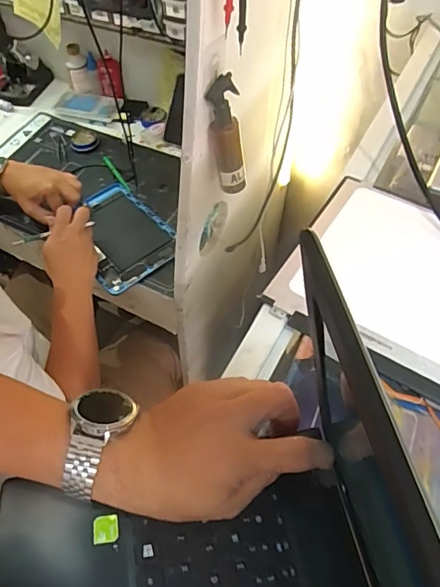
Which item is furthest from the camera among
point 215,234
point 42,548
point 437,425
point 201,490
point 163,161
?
point 163,161

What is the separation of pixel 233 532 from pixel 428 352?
0.237 metres

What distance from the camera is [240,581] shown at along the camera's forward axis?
31.2 centimetres

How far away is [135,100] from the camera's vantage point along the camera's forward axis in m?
1.102

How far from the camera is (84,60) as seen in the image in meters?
1.087

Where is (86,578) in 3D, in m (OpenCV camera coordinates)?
(-0.095, 0.200, 0.311)

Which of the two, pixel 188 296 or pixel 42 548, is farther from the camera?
pixel 188 296

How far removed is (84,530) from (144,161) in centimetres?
83.5

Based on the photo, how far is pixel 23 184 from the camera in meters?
0.823

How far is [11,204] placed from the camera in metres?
0.895

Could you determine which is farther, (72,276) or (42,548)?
(72,276)

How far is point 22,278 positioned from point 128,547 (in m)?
0.863

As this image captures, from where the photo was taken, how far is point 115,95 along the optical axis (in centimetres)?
110.5

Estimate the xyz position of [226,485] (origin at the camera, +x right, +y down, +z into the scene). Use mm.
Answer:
(3, 120, 287)

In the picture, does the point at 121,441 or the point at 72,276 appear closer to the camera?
the point at 121,441

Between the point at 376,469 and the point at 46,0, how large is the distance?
0.732 metres

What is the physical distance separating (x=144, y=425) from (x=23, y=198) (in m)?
0.662

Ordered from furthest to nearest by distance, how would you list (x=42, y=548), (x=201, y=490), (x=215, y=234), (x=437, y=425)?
(x=215, y=234) → (x=437, y=425) → (x=42, y=548) → (x=201, y=490)

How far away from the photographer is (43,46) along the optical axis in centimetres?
108.0

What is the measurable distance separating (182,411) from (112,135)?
901mm

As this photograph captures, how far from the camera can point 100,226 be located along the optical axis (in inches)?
35.48

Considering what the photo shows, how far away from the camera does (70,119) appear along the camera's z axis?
108.3cm

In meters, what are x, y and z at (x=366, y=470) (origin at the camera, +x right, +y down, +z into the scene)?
(0.119, 0.148, 0.396)
